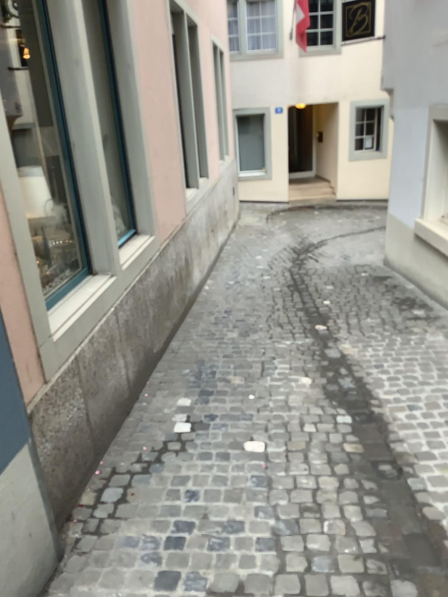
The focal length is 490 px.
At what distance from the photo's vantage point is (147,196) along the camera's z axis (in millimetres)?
3980

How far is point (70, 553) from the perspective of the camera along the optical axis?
2.02 m

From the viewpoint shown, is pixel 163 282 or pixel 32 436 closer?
pixel 32 436

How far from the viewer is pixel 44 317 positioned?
2.24 meters

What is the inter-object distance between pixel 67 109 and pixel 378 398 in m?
2.59

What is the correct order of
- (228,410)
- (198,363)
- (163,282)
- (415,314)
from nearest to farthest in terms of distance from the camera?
(228,410) → (198,363) → (163,282) → (415,314)

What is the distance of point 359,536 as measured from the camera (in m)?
2.04

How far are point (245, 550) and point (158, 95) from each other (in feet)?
12.2

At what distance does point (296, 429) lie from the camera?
9.46 feet

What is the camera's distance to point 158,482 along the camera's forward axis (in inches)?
96.3

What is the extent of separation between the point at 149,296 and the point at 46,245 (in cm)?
108

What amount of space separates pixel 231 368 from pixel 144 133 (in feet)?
6.56

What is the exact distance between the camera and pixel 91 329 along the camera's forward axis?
8.53 ft

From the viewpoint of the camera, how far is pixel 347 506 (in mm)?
2223

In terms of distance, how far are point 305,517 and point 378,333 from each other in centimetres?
238

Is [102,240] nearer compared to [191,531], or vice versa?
[191,531]

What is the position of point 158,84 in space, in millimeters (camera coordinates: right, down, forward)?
(-574, -1857, 4355)

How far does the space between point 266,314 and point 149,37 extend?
2694mm

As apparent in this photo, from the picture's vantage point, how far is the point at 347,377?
139 inches

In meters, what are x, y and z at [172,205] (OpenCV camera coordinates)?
(-0.49, -0.84, 4.73)

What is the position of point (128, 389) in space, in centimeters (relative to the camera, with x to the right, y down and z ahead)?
(-63, 65, 324)

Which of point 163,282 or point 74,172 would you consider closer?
point 74,172

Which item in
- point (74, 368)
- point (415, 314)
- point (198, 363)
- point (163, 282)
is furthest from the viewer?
point (415, 314)
